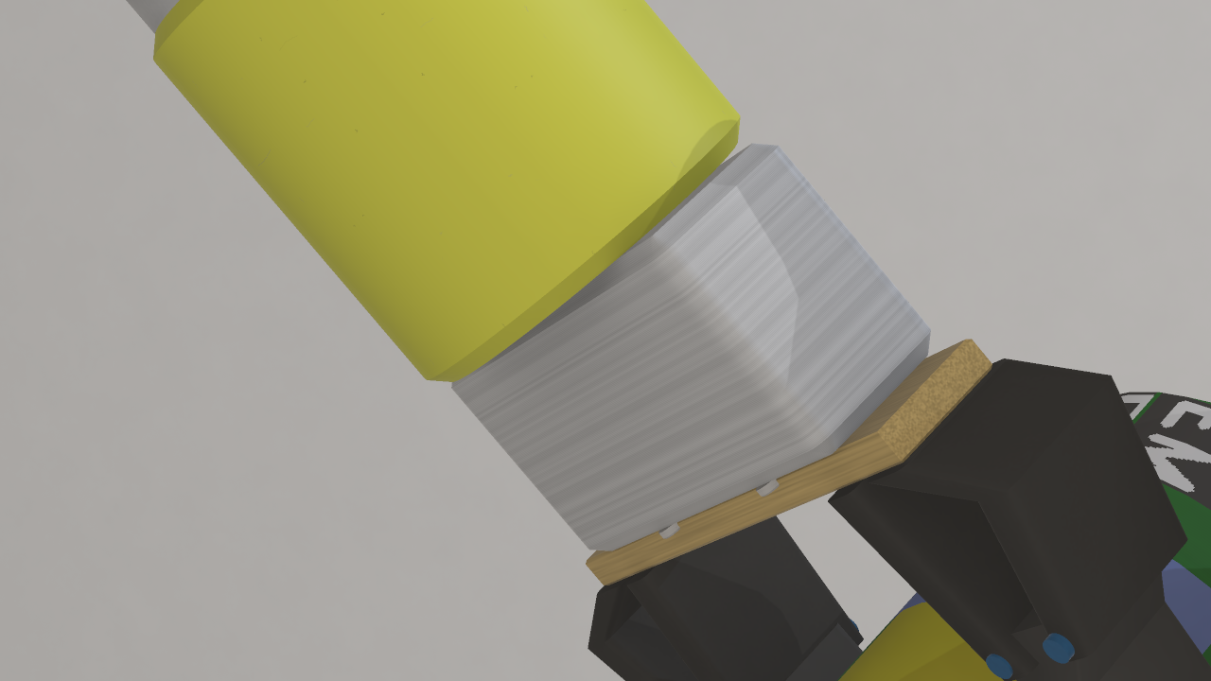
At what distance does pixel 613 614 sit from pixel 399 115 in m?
0.118

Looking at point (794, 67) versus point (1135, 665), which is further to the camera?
point (794, 67)

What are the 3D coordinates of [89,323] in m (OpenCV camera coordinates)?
(-0.658, -0.022, 3.528)

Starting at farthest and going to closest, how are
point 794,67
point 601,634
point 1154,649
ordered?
1. point 794,67
2. point 601,634
3. point 1154,649

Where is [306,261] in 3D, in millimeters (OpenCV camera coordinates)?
(-369, -97, 3407)

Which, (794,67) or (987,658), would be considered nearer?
(987,658)

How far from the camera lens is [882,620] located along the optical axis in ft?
10.501

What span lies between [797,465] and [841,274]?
0.030m

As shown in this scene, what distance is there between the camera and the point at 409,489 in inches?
133.70

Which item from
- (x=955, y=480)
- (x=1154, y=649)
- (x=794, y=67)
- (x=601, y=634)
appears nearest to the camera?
(x=955, y=480)

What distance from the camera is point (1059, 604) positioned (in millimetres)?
395

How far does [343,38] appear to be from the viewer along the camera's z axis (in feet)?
1.347

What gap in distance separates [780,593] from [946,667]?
0.185ft

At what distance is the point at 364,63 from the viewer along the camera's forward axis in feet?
1.348

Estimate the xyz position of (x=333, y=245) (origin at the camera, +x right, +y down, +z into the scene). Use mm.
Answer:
(-42, -15, 430)

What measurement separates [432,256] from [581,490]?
64 millimetres

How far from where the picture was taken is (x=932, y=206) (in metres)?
3.119

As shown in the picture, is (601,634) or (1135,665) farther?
(601,634)

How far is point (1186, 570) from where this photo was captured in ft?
1.454

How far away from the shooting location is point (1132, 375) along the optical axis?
120.54 inches

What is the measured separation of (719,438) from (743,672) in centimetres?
6.9

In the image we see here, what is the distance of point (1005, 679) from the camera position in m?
0.415

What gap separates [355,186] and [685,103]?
0.172 ft
